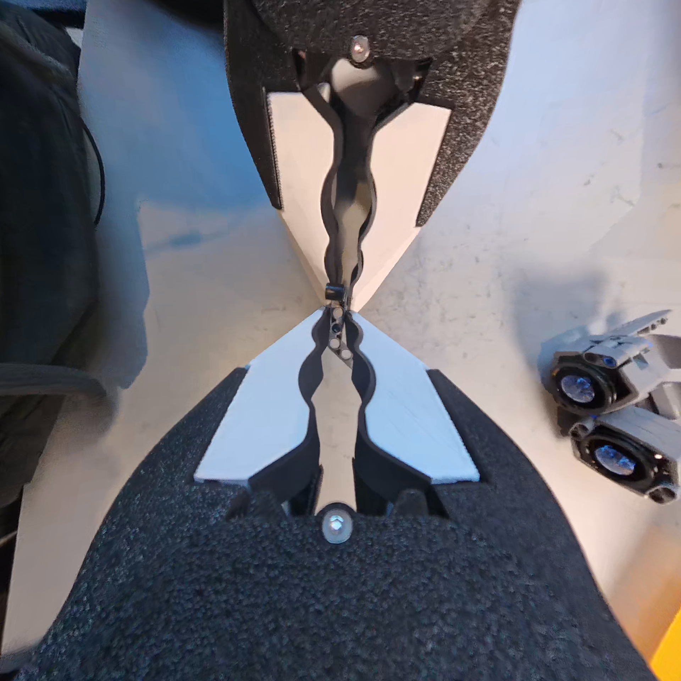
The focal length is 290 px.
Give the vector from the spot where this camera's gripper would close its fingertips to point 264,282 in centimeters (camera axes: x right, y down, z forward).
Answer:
(-4.7, -2.1, 2.2)

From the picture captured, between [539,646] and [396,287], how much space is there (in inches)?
6.25

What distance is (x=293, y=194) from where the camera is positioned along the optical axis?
0.401 feet

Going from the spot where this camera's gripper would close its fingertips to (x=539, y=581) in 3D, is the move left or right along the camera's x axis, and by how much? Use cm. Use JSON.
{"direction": "right", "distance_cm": 3.1}

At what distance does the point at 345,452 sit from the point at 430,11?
7.51 inches

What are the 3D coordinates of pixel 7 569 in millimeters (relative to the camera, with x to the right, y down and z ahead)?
(-202, 139, 174)

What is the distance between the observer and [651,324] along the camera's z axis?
15.6 cm

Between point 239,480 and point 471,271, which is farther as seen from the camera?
point 471,271

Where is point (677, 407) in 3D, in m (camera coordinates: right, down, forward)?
(0.200, 0.040, 0.169)

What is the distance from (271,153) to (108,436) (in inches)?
7.14

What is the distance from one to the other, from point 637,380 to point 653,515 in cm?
12.7

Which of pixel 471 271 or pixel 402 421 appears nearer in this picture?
pixel 402 421

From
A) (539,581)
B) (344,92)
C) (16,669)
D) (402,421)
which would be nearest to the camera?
(539,581)

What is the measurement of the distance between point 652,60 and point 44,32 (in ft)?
1.176

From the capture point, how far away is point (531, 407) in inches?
7.24

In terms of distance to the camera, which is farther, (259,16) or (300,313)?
(300,313)

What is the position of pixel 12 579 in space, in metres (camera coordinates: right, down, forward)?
(-0.192, 0.140, 0.168)

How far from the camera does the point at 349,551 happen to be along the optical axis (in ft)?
0.161

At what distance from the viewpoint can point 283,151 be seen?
11.2 cm

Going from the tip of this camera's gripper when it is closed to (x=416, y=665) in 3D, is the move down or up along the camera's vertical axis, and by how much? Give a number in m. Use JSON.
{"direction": "down", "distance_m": 0.057}

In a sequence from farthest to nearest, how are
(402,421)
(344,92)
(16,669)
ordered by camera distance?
(16,669) > (344,92) > (402,421)

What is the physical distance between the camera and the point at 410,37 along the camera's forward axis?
0.084 m

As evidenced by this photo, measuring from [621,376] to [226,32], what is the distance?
214mm

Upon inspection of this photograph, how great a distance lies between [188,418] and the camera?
7.7 centimetres

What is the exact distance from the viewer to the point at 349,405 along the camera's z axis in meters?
0.178

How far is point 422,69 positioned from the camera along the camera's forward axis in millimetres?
95

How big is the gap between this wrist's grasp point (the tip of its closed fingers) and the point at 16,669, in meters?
0.282
